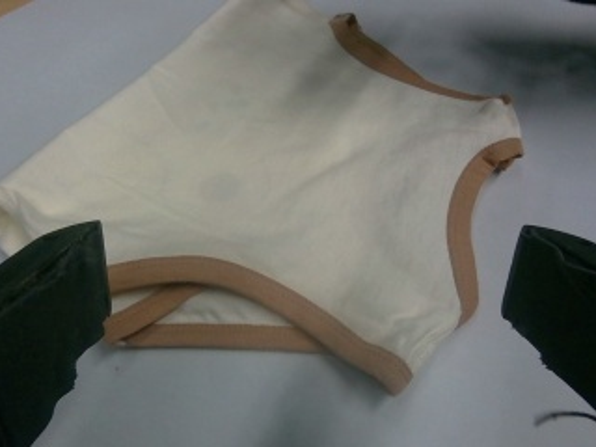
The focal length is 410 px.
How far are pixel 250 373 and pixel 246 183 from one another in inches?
3.99

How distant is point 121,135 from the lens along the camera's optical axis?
9.19 inches

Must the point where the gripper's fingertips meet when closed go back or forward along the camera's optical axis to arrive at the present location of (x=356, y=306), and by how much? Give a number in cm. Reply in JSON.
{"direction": "forward", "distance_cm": 7.2}

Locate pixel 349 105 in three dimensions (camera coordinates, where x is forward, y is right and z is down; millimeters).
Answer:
(269, 33, -78)

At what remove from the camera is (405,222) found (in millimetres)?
215

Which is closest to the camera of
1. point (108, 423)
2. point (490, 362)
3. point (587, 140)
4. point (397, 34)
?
point (108, 423)

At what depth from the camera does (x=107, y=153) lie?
0.223 metres

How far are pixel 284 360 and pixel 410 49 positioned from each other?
0.262m

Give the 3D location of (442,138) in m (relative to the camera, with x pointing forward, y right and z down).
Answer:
(0.257, 0.089, -0.052)

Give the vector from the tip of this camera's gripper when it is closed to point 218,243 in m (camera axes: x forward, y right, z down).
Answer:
(0.084, -0.040, 0.007)

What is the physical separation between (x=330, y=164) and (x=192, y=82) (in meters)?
0.114

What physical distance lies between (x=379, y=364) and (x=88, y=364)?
0.379ft

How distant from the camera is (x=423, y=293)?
191 millimetres

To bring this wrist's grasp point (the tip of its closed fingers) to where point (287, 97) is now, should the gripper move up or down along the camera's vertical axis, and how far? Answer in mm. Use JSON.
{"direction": "up", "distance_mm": 86}

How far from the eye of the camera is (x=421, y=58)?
1.029ft

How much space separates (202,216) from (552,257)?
158 mm

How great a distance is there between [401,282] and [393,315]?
0.059ft

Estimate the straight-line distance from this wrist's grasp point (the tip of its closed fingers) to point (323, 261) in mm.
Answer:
86

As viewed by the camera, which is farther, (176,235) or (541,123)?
(541,123)

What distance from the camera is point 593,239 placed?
0.222 meters

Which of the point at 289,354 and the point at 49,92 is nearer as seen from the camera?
the point at 289,354

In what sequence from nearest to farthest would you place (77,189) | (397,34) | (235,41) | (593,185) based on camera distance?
(77,189)
(593,185)
(235,41)
(397,34)

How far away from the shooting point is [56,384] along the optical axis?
66mm

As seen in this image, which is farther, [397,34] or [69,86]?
[397,34]

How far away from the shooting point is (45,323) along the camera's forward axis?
0.063 m

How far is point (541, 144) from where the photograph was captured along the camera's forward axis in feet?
0.868

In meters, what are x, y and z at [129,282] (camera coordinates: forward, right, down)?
(0.168, -0.072, 0.025)
